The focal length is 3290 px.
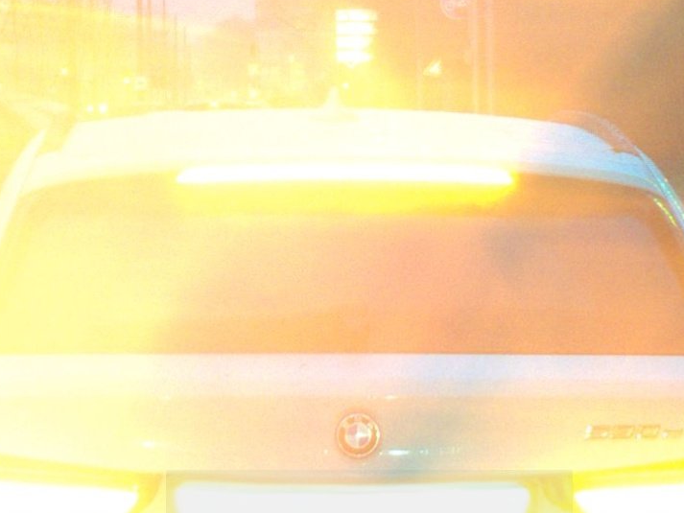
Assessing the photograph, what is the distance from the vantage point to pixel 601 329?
17.1 feet

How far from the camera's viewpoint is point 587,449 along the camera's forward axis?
5.20 meters

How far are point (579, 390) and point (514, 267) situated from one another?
23 cm

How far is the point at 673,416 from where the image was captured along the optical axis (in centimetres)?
523

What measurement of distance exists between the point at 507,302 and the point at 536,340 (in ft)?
0.25

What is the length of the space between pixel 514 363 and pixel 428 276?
19 centimetres

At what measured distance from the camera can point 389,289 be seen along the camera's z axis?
17.2 feet

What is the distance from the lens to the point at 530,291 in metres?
5.25

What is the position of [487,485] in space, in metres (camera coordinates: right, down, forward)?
(0.23, 0.36, 5.21)

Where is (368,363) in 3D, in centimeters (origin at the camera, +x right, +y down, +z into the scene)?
(4, 17, 522)

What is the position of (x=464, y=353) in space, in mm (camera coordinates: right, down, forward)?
(194, 152, 5213)

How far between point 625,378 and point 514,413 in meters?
0.18

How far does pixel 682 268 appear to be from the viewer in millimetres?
5268

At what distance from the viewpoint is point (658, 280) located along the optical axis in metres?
5.29

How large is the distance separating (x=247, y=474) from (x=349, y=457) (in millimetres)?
162

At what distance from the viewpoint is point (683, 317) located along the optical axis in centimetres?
530

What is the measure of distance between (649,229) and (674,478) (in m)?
0.39

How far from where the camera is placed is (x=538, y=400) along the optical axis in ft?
17.1
